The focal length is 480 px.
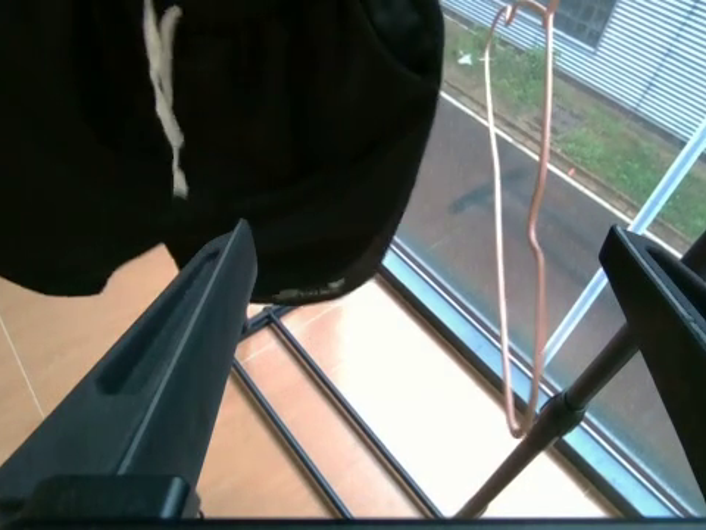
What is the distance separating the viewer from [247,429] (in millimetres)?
1183

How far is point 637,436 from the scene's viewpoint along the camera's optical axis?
3.769 feet

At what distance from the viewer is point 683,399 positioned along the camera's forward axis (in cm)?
11.0

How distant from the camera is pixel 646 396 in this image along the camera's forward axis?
1.097m

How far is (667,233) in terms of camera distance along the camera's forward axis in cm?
87.1

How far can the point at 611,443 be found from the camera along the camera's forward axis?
117.5 cm

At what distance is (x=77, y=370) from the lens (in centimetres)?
125.8

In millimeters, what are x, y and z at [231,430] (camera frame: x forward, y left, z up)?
(1182, 290, -402)

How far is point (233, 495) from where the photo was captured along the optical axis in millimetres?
1091

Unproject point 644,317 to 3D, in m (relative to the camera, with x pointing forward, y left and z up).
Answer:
(0.123, -0.080, -0.014)

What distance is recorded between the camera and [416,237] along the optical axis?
1484 millimetres
